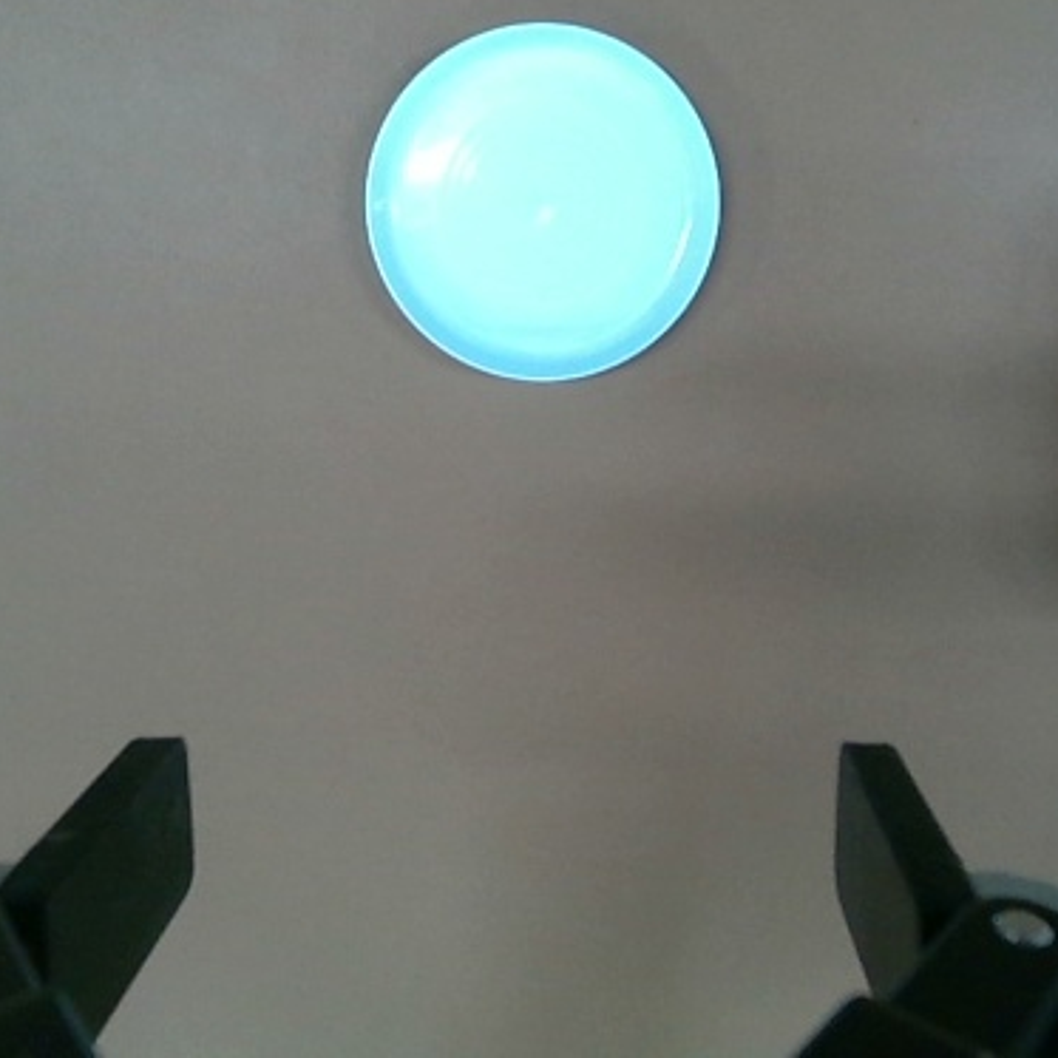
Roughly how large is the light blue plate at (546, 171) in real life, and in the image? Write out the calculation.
Real size ≈ 18.6 cm
Edges: (543, 24), (543, 381)
Size in pixels = 381 − 24 = 357 px
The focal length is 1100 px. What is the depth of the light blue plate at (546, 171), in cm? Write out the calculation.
Depth = focal length × real size / size in pixels = 1100 × 18.6 / 357 = 57.3 cm
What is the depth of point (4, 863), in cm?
63.9
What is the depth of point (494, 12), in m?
0.579
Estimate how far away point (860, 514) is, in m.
0.623
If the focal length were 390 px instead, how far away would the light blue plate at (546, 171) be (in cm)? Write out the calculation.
Depth = focal length × real size / size in pixels = 390 × 18.6 / 357 = 20.3 cm
